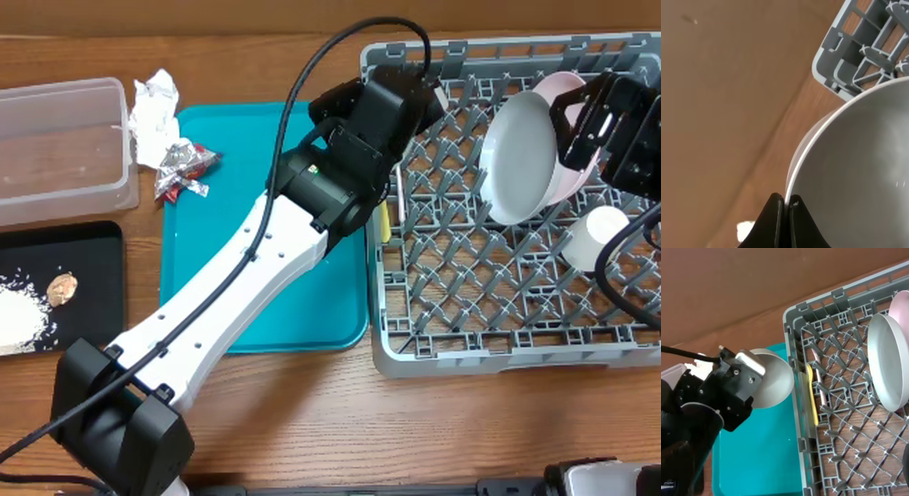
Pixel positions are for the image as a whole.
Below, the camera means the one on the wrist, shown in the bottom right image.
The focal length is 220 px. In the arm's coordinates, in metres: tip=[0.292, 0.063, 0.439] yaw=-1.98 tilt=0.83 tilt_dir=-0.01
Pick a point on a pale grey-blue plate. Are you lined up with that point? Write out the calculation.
Pale grey-blue plate: at (889, 361)
Where the gripper would land if it went straight down: (880, 446)
Error right in the image ~ 0.040 m
Error up in the image ~ 0.158 m
Image right, in the arm's axes = (cos(yaw), sin(yaw)) = (cos(-1.98), sin(-1.98)) = (-0.398, -0.917)
Image up, in the arm's axes = (-sin(yaw), cos(yaw)) = (0.917, -0.398)
Move = error right * image right + error up * image up = 0.040 * (-0.398, -0.917) + 0.158 * (0.917, -0.398) = (0.129, -0.100) m
New position = tip + move = (0.292, 0.063) + (0.129, -0.100) = (0.421, -0.037) m
Length of the move = sqrt(0.129**2 + (-0.100)**2) = 0.163 m
Lined up (within 0.02 m)? 0.163 >= 0.02, so no
